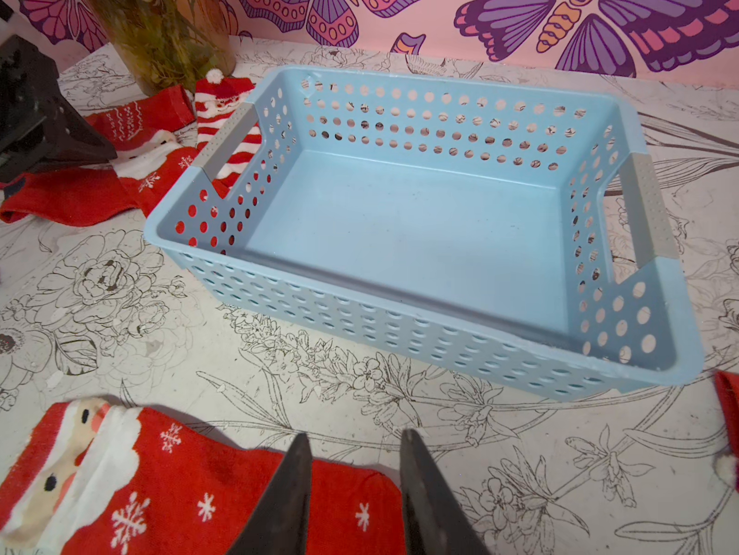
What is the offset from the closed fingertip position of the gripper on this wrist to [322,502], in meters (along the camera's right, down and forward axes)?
(-0.024, 0.073, 0.086)

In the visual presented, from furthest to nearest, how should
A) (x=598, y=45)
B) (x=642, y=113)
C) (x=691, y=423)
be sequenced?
(x=598, y=45)
(x=642, y=113)
(x=691, y=423)

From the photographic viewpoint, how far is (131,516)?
172 millimetres

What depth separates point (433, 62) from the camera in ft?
1.474

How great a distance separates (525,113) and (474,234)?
9.9 cm

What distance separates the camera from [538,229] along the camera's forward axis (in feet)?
0.927

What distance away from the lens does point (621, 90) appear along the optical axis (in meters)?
0.396

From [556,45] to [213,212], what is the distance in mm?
497

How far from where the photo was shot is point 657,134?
13.80 inches

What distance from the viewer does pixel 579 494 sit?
186mm

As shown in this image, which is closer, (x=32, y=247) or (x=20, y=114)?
(x=20, y=114)

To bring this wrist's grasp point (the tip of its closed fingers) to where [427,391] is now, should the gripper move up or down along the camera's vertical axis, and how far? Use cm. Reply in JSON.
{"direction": "down", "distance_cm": 2.3}

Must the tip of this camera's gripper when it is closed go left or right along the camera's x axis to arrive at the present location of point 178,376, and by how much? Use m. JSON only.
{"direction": "left", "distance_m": 0.137}

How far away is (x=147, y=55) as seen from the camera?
1.275 ft

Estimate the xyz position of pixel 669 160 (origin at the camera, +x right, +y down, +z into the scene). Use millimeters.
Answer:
(304, -111, 329)

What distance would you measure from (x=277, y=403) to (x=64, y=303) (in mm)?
212

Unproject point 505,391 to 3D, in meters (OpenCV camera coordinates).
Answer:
(0.091, 0.071, 0.215)

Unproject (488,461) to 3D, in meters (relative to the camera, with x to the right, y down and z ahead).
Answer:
(0.072, 0.104, 0.195)

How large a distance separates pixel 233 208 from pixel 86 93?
1.346 feet

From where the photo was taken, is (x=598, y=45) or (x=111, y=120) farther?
(x=598, y=45)

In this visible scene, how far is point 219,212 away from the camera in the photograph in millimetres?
238

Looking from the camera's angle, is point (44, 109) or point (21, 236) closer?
point (44, 109)

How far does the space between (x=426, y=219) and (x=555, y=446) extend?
0.185m

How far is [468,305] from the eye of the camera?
0.806 feet

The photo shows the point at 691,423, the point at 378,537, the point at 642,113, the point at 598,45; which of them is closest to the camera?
the point at 378,537

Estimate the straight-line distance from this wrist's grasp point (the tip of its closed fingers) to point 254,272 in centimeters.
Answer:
10.8

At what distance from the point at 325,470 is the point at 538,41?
1.806ft
